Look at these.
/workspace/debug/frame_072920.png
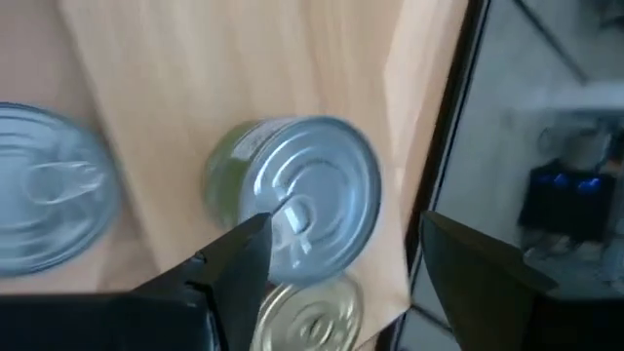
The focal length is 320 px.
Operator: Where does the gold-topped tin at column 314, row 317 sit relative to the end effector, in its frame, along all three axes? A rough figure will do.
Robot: Left: 1 centimeter, down: 11 centimeters and forward: 7 centimeters
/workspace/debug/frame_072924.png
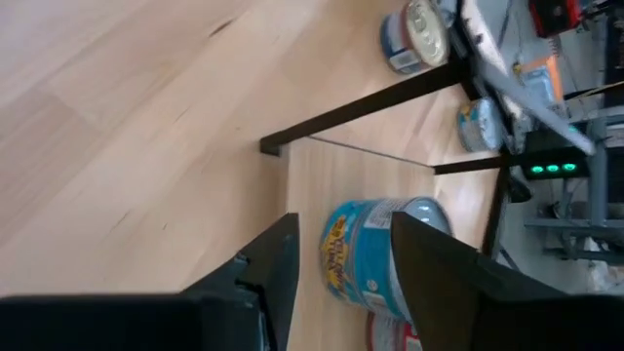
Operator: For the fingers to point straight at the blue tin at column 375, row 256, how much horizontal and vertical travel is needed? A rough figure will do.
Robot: Right: 3 centimeters and down: 6 centimeters
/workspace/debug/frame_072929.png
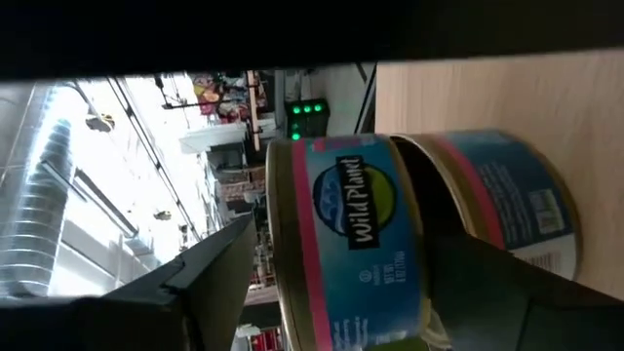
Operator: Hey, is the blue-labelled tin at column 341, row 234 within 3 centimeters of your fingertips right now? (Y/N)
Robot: Y
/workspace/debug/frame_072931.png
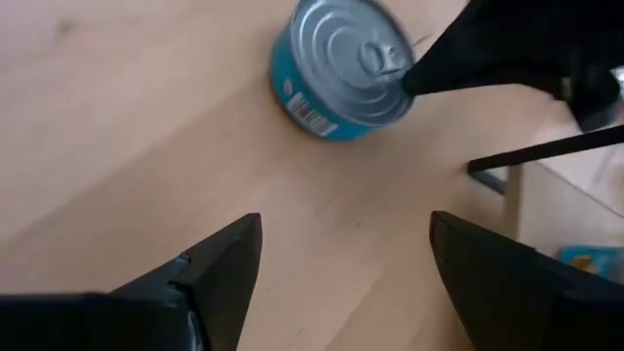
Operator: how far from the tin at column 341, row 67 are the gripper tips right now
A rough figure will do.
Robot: About 10 centimeters
